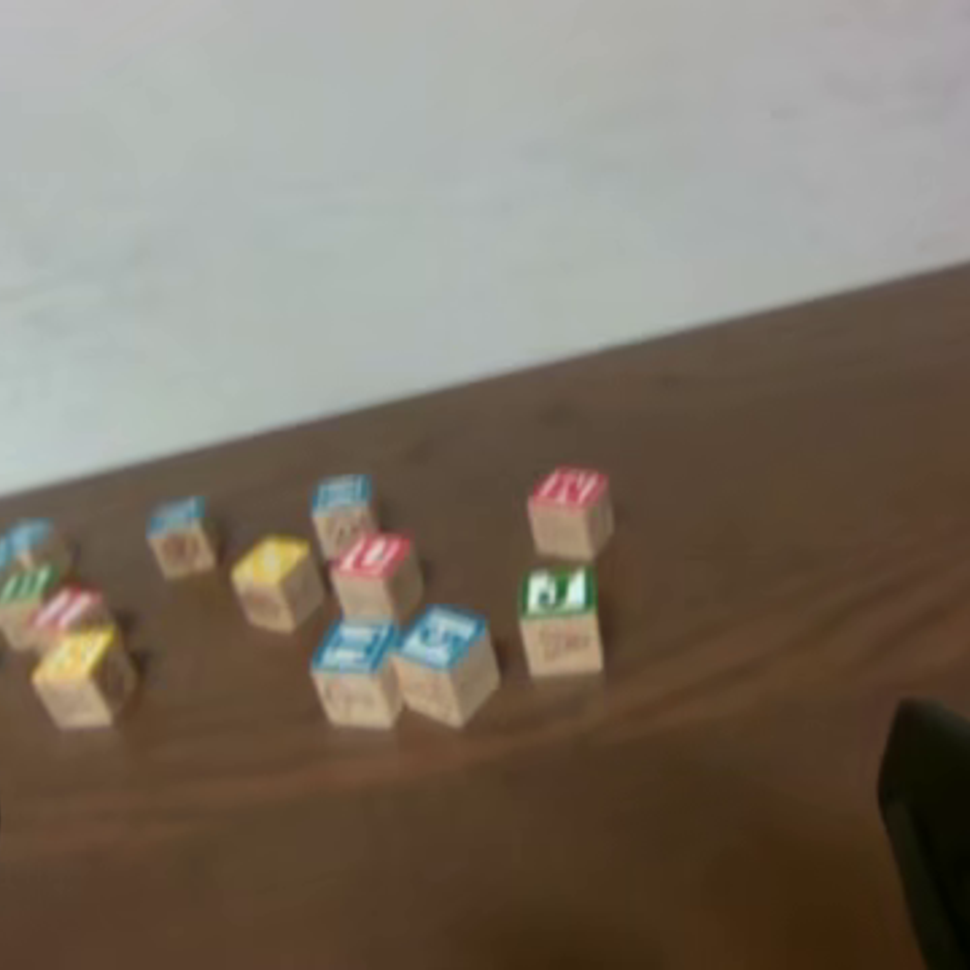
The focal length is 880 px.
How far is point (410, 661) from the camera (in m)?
0.339
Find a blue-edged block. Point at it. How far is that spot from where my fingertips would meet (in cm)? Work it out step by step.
Where the fingertips would meet: pixel (415, 802), depth ≈ 9.5 cm
Blue-edged block: pixel (357, 645), depth ≈ 35.3 cm
Ahead = object depth − fingertip depth = 35.3 − 9.5 = 25.8 cm
Right of the fingertips ≈ -2.4 cm
Down from the fingertips ≈ 3.1 cm
Total distance = √(ahead² + right² + down²) = √(25.8² + (-2.4)² + 3.1²) = 26.1 cm
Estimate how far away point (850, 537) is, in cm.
38.6
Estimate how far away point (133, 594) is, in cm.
48.5
